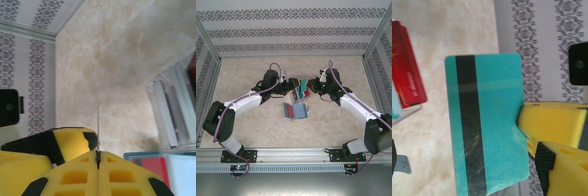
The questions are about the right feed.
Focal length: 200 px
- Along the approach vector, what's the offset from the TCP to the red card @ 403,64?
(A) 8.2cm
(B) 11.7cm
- (B) 11.7cm
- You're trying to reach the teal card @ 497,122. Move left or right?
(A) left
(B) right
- (B) right
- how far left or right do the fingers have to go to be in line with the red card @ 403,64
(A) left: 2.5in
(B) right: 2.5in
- (A) left: 2.5in
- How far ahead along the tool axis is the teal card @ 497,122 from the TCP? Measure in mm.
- 28mm.
